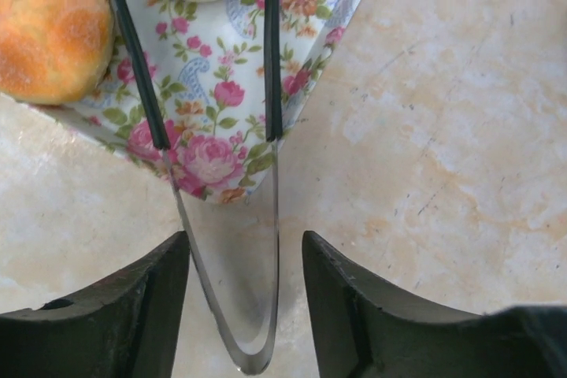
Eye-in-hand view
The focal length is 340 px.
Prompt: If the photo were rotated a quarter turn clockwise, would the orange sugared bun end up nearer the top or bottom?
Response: top

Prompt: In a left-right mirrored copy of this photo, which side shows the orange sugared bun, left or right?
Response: right

